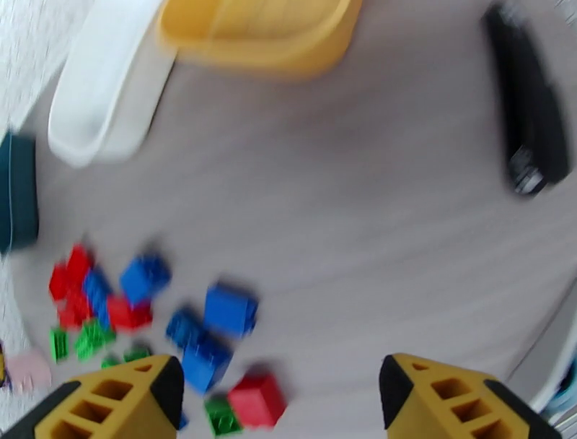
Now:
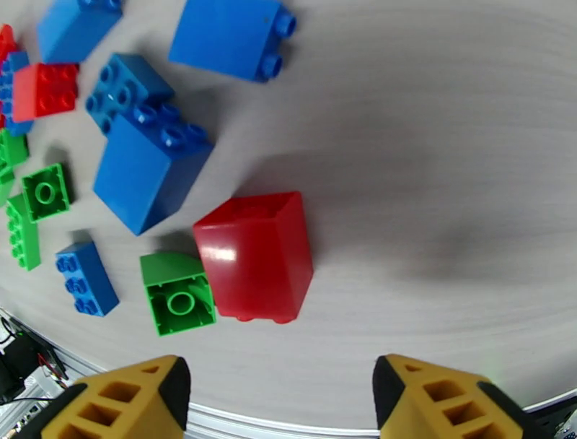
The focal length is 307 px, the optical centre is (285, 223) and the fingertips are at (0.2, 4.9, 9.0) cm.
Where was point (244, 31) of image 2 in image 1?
[234, 314]
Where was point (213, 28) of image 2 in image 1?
[221, 312]
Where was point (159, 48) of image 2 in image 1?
[197, 307]
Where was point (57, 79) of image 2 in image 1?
[139, 310]
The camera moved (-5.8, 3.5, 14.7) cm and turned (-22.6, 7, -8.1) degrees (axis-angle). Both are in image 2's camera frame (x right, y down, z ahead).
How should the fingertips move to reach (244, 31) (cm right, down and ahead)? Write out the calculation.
In image 1: (234, 314)
Lens distortion: too large to triangulate
Depth by eye ≈ 8.5 cm
Right of the camera ≈ -1.4 cm
Down from the camera ≈ -6.4 cm
Offset = (right, down, depth) − fingertips = (-1.4, -6.4, 8.5) − (0.2, 4.9, 9.0) = (-1.6, -11.3, -0.5) cm
If I closed now, would that point be between the fingertips? no
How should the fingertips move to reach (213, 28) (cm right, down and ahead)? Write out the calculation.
In image 1: (221, 312)
Lens distortion: too large to triangulate
Depth by eye ≈ 8.7 cm
Right of the camera ≈ -2.5 cm
Down from the camera ≈ -6.8 cm
Offset = (right, down, depth) − fingertips = (-2.5, -6.8, 8.7) − (0.2, 4.9, 9.0) = (-2.7, -11.7, -0.3) cm
If I closed now, would that point be between the fingertips? no
